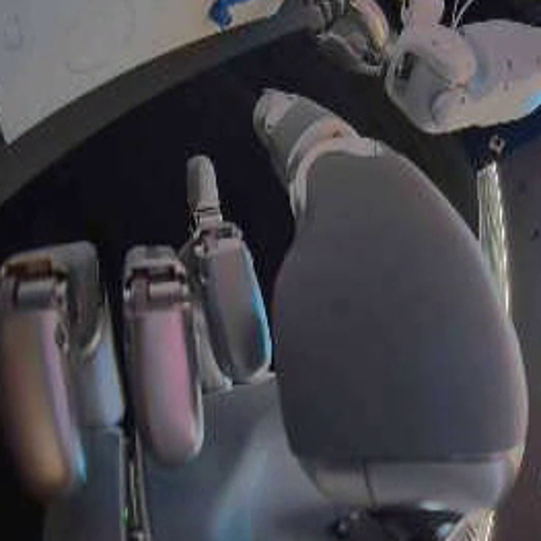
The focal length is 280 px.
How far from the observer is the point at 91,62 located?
173 millimetres

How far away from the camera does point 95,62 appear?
0.580 ft

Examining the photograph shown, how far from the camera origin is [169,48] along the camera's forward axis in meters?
0.245

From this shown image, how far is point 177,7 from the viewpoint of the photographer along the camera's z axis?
202mm

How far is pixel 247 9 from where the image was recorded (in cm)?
29.5

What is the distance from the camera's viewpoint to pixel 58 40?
12.9cm

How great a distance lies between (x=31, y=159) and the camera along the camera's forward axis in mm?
209

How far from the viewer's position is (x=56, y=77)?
0.153 m
